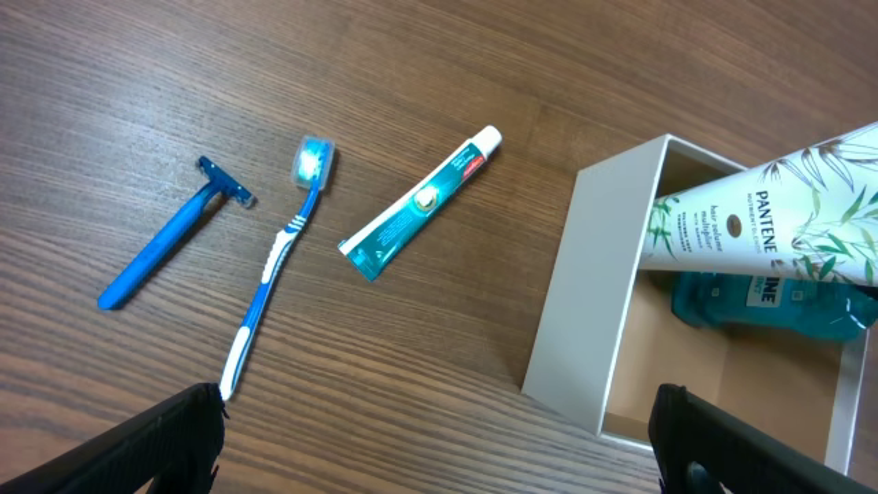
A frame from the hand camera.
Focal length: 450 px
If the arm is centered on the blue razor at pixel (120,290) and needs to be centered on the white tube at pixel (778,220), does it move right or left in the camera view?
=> Right.
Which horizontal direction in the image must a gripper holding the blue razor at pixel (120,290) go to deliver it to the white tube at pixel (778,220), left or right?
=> Right.
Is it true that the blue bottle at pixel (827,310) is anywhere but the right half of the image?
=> No.
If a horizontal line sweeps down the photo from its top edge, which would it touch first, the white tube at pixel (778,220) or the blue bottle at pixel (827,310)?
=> The white tube.
